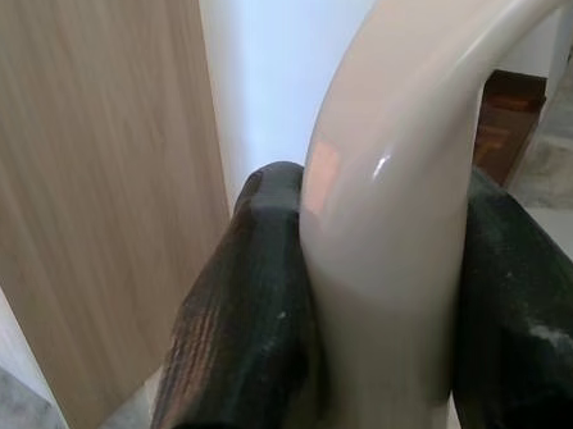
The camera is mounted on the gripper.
**If you measured straight from the spot at <32, 36> to the spot at <149, 290> with a ruler, what would you get? Tell me briefly.**
470 mm

**How far apart are the spot at <39, 274> and the spot at <200, 281> in real space, point to point? Tell me briefly.**
Somewhere around 756 mm.

**Depth to the spot at <172, 215>, please. Tell me briefly.**
Close to 925 mm.

**Distance from the spot at <81, 290> to the spot at <85, 339>? Tell me briefly.**
Best guess: 93 mm.

**Quick one: how much further out is the spot at <149, 290> than the spot at <200, 281>? Tell me briefly.**
by 870 mm

**What's the z-distance of the spot at <32, 36> from the camera? Tell me briefly.**
Somewhere near 626 mm.

